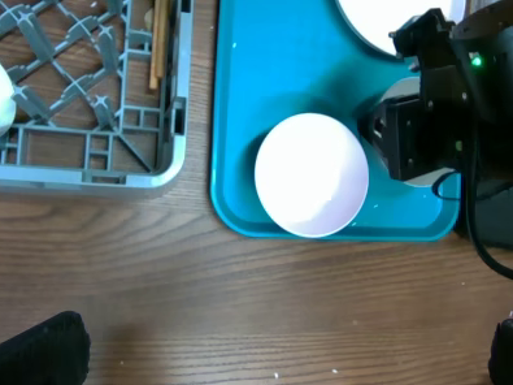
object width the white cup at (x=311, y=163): 115 mm.
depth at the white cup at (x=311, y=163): 436 mm.
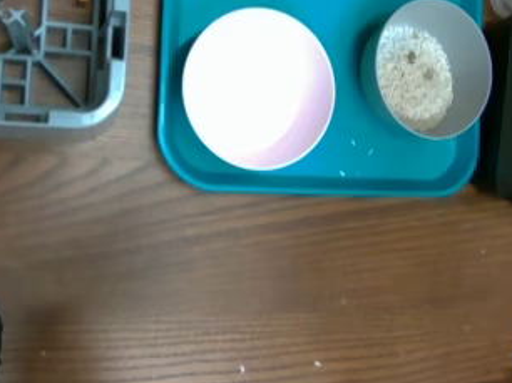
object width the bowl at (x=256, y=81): 119 mm.
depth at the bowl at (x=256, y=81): 432 mm.
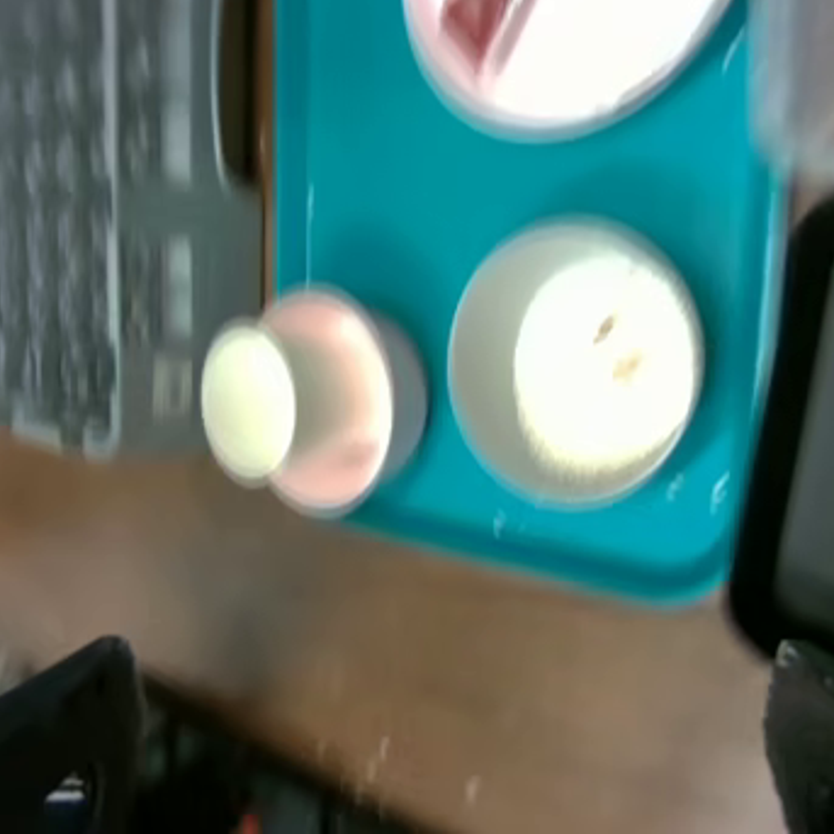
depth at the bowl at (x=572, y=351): 382 mm.
